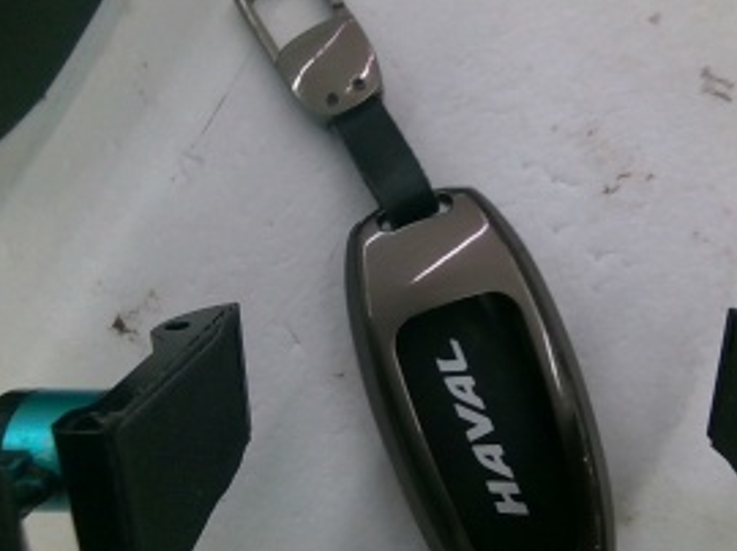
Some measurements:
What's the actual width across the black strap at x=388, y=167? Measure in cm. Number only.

1.1

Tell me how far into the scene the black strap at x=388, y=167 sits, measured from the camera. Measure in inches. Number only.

4.8

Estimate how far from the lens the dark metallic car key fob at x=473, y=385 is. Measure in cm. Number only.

11.4

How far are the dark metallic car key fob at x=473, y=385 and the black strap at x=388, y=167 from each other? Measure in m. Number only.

0.048

